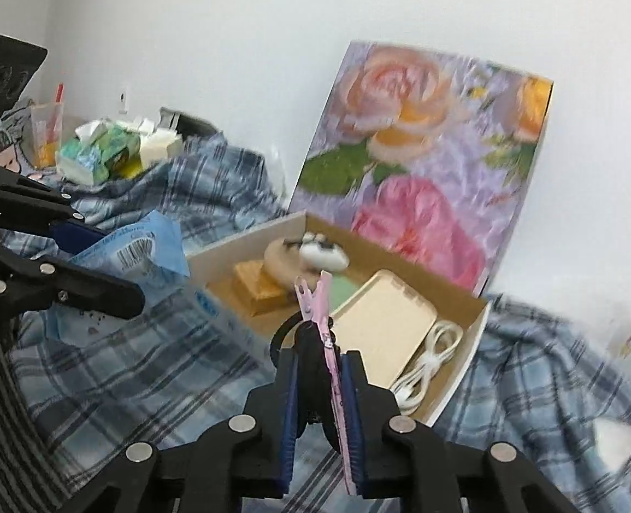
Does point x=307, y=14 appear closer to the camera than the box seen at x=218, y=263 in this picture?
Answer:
No
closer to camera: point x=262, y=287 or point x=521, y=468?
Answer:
It's point x=521, y=468.
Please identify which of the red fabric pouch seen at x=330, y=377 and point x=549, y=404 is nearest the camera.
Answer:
This image doesn't seem to have a red fabric pouch in it.
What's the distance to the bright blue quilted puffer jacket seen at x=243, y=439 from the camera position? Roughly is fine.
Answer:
I can't find the bright blue quilted puffer jacket in this picture.
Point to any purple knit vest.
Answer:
I don't see the purple knit vest anywhere in the frame.
